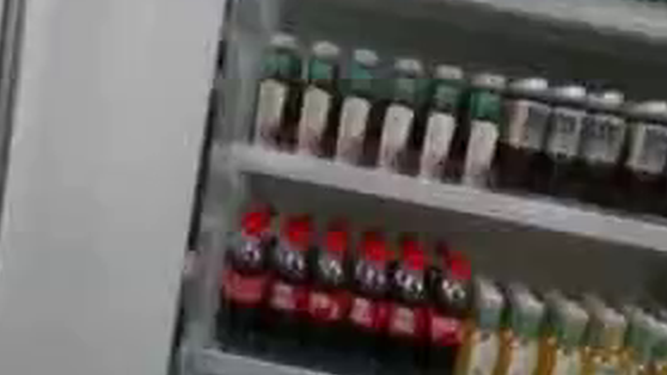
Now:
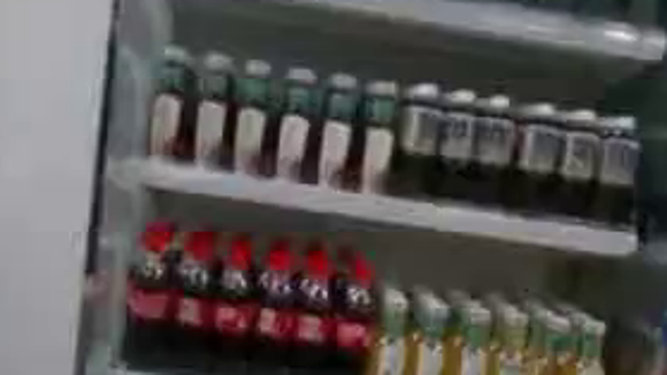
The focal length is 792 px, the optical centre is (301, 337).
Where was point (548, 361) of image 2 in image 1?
[645, 368]
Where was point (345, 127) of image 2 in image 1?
[449, 119]
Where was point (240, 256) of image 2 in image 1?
[336, 245]
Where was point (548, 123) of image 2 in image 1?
[661, 121]
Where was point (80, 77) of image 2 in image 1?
[186, 62]
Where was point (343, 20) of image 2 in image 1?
[453, 11]
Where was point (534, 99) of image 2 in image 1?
[647, 96]
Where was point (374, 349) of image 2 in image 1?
[466, 345]
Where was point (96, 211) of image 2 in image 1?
[200, 194]
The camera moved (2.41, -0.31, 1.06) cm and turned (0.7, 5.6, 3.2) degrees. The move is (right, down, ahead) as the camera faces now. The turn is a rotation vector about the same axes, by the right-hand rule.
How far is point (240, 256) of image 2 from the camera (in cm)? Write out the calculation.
Match in image 1: (336, 245)
Lens distortion: small
With the camera's turn undone = (336, 245) rotated by (-0.7, -5.6, -3.2) degrees = (254, 255)
Disparity in x = 254 - 240 = 14 px
Pixels from centre = 254 - 301 = -47 px
Depth = (focal length * move right - pixels from centre * move ahead) / disparity = (792 * 2.41 - (-47) * 1.06) / 14 = (1908.72 - (-49.82)) / 14 = 1958.54 / 14 = 139.9 cm
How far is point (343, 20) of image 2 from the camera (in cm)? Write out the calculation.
Match in image 1: (453, 11)
Lens distortion: small
With the camera's turn undone = (453, 11) rotated by (-0.7, -5.6, -3.2) degrees = (356, 21)
Disparity in x = 356 - 343 = 13 px
Pixels from centre = 356 - 301 = 55 px
Depth = (focal length * move right - pixels from centre * move ahead) / disparity = (792 * 2.41 - 55 * 1.06) / 13 = (1908.72 - 58.3) / 13 = 1850.42 / 13 = 142.3 cm
